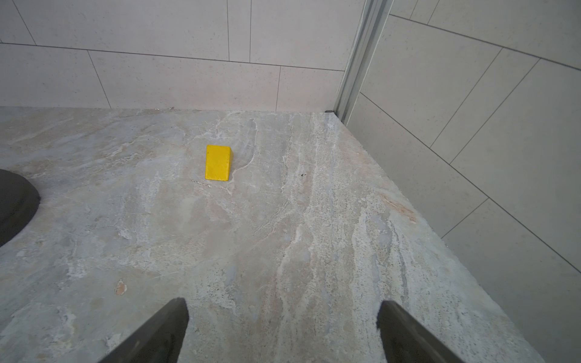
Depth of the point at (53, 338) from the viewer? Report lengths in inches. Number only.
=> 5.5
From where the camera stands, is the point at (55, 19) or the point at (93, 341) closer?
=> point at (93, 341)
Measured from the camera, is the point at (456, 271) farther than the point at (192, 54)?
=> no
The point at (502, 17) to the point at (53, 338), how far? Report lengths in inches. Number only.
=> 19.0
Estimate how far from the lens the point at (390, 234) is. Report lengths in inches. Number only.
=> 9.3
